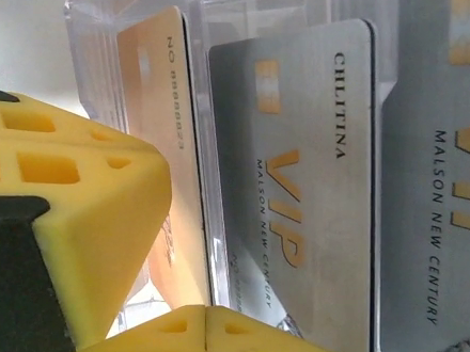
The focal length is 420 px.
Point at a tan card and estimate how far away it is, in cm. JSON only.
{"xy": [153, 56], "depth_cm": 9.8}
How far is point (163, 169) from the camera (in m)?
0.093
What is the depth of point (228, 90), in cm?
9.8
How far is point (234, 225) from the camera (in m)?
0.109
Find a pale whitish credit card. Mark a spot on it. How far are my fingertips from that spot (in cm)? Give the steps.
Where the fingertips would meet: at (208, 325), depth ≈ 9.4 cm
Pale whitish credit card: at (293, 93), depth ≈ 8.0 cm
Ahead = object depth - fingertip depth = 8.0 - 9.4 = -1.4 cm
Right of the fingertips ≈ 1.6 cm
Down from the fingertips ≈ -4.9 cm
Distance = sqrt(ahead^2 + right^2 + down^2) = sqrt((-1.4)^2 + 1.6^2 + (-4.9)^2) = 5.3 cm
